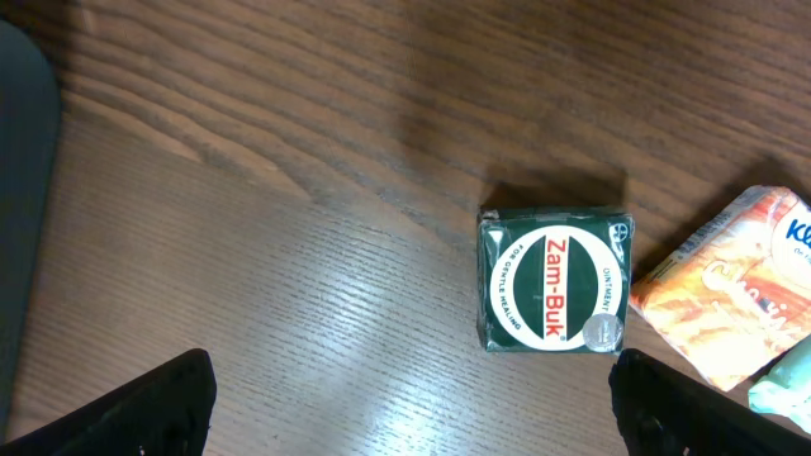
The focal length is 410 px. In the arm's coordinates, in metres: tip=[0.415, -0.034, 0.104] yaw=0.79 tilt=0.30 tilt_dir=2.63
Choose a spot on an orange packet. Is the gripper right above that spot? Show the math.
Orange packet: pixel (722, 298)
Going straight down, the gripper lands at: (426, 259)
Error right in the picture ≈ 0.123 m
Error up in the picture ≈ -0.006 m
Picture right, in the arm's axes = (cos(yaw), sin(yaw)) = (cos(0.79), sin(0.79)) = (0.704, 0.710)
Picture up, in the arm's axes = (-sin(yaw), cos(yaw)) = (-0.710, 0.704)
Move = error right × picture right + error up × picture up = 0.123 × (0.704, 0.710) + (-0.006) × (-0.710, 0.704) = (0.091, 0.083) m
Target = tip + move = (0.415, -0.034) + (0.091, 0.083) = (0.506, 0.049) m
Distance to move = √(0.091² + 0.083²) = 0.123 m
Lined up (within 0.02 m)? 0.123 ≥ 0.02, so no
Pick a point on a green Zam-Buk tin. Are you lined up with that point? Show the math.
Green Zam-Buk tin: pixel (553, 251)
Going straight down, the gripper lands at: (426, 259)
Error right in the picture ≈ 0.054 m
Error up in the picture ≈ 0.011 m
Picture right, in the arm's axes = (cos(yaw), sin(yaw)) = (cos(0.79), sin(0.79)) = (0.704, 0.710)
Picture up, in the arm's axes = (-sin(yaw), cos(yaw)) = (-0.710, 0.704)
Move = error right × picture right + error up × picture up = 0.054 × (0.704, 0.710) + 0.011 × (-0.710, 0.704) = (0.030, 0.046) m
Target = tip + move = (0.415, -0.034) + (0.030, 0.046) = (0.445, 0.012) m
Distance to move = √(0.030² + 0.046²) = 0.055 m
Lined up (within 0.02 m)? 0.055 ≥ 0.02, so no
